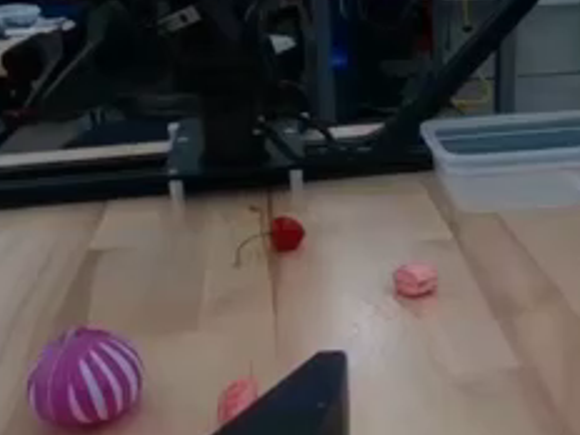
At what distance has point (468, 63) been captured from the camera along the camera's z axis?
73.1cm

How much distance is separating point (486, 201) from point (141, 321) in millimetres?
290

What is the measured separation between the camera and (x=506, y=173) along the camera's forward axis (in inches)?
25.01

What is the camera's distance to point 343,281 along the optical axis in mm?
560

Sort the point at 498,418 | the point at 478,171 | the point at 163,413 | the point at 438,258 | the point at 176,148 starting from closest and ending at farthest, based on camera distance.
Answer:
1. the point at 498,418
2. the point at 163,413
3. the point at 438,258
4. the point at 478,171
5. the point at 176,148

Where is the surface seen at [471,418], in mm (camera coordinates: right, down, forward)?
(92, 102, 399)

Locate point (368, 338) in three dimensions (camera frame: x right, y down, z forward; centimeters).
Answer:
(4.8, 7.3, 48.3)

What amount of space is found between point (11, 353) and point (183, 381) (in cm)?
11.9

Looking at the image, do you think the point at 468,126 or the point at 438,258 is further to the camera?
the point at 468,126

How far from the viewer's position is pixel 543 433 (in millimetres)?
380

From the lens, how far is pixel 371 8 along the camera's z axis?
3.220 m

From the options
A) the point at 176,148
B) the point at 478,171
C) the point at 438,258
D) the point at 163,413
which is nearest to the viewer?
the point at 163,413

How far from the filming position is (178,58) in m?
0.563

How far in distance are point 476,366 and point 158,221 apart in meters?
0.347

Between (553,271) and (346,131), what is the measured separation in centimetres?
41.0

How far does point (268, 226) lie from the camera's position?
2.192ft

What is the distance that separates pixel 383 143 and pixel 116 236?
256 millimetres

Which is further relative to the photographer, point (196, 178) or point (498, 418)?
point (196, 178)

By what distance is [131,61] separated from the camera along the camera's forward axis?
0.554m

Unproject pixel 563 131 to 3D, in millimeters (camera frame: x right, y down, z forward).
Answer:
(254, -81, 729)

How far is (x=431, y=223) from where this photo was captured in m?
0.644

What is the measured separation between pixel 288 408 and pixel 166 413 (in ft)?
1.189

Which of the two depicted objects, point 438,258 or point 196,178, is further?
point 196,178
